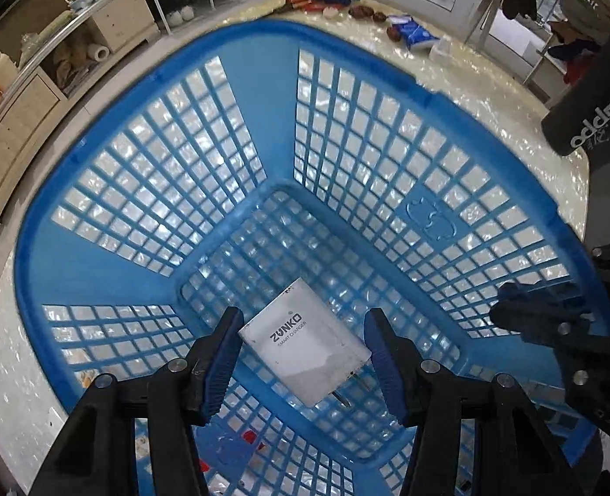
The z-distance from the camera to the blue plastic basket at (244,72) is 11.2 cm.
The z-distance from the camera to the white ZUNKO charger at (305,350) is 10.9 cm.
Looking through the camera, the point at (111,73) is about 89.5 cm away.
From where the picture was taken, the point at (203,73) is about 10.2 cm away.
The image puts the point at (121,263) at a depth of 13.6 cm.
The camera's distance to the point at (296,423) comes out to 16.5 cm.
